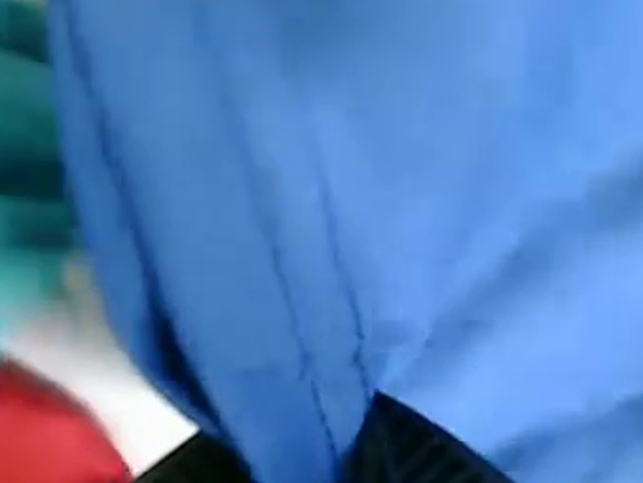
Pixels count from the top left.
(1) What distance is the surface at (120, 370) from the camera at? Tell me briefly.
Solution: 18.2 cm, roughly.
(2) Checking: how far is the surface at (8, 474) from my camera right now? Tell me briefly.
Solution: 17.4 cm.
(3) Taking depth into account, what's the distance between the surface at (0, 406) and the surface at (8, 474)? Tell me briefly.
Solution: I'd say 1.5 cm.
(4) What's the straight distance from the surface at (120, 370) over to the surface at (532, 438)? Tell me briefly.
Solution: approx 8.8 cm
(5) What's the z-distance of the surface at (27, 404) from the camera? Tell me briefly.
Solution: Approximately 17.4 cm.
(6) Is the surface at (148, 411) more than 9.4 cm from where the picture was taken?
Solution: yes
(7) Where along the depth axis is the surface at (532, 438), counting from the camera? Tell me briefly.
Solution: Estimated at 17.8 cm.
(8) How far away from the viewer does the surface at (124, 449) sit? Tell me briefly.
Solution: Looks like 19.7 cm.
